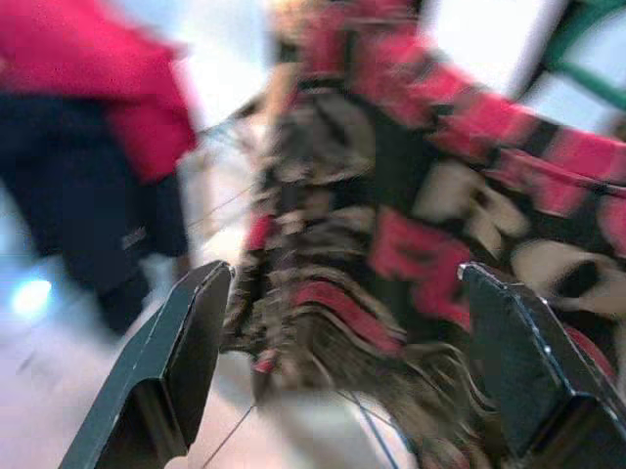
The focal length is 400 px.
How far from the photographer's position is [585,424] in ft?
0.22

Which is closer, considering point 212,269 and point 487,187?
point 212,269

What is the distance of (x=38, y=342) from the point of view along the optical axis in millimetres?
890

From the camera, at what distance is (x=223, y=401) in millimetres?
845

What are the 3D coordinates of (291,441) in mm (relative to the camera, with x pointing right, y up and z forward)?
(-46, -430, 811)

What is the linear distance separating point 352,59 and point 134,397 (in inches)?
9.85

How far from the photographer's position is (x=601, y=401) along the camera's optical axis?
0.209 ft

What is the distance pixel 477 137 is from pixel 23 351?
1.03 meters

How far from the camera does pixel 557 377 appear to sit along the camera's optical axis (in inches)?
2.73

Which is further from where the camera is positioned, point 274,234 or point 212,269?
point 274,234

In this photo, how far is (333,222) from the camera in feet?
1.19

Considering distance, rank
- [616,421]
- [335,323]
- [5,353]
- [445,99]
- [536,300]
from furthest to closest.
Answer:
[5,353] > [335,323] > [445,99] > [536,300] > [616,421]

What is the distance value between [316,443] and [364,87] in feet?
2.52

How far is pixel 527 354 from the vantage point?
0.257ft

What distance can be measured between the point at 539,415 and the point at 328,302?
1.247 feet

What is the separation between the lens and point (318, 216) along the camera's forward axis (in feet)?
1.19

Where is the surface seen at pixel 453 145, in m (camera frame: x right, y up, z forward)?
(0.086, 0.055, 0.241)
